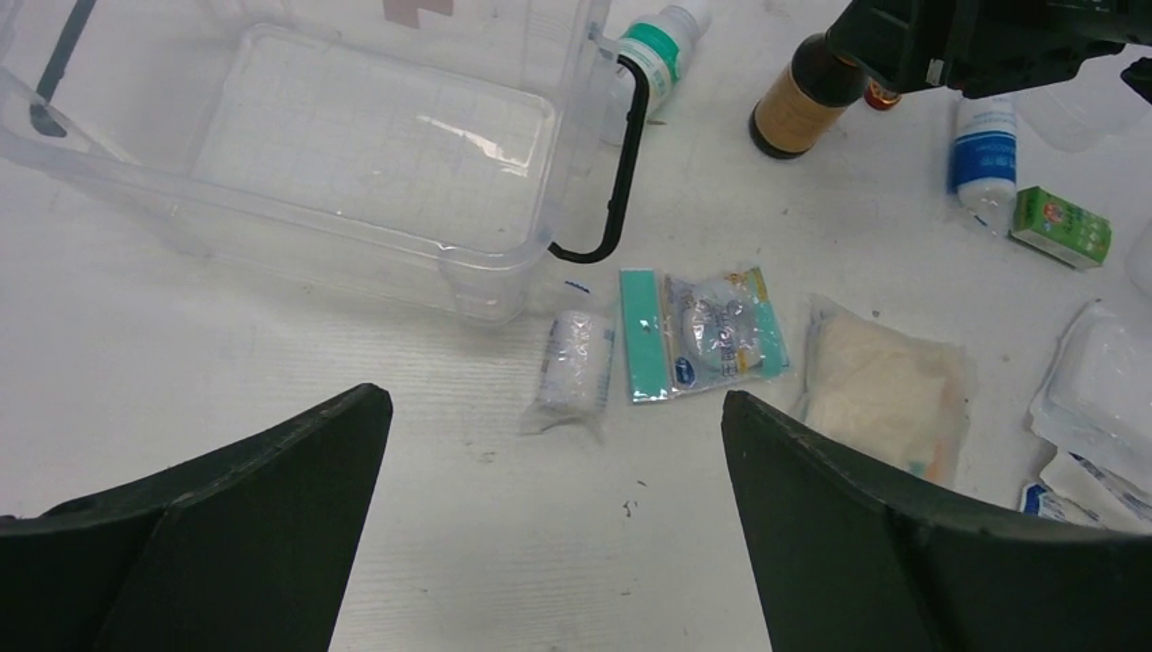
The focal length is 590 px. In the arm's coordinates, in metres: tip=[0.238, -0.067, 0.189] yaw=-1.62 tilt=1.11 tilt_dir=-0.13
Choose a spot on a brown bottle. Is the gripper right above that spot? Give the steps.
Brown bottle: pixel (822, 84)
Going straight down, the gripper lands at: (513, 433)
Error right in the picture ≈ 0.153 m
Error up in the picture ≈ 0.183 m
Picture right, in the arm's axes = (cos(yaw), sin(yaw)) = (cos(-1.62), sin(-1.62)) = (-0.049, -0.999)
Picture up, in the arm's axes = (-sin(yaw), cos(yaw)) = (0.999, -0.049)
Move = error right × picture right + error up × picture up = 0.153 × (-0.049, -0.999) + 0.183 × (0.999, -0.049) = (0.175, -0.162) m
New position = tip + move = (0.238, -0.067) + (0.175, -0.162) = (0.413, -0.229) m
Length of the move = √(0.175² + (-0.162)²) = 0.238 m
Lined up (within 0.02 m)? 0.238 ≥ 0.02, so no
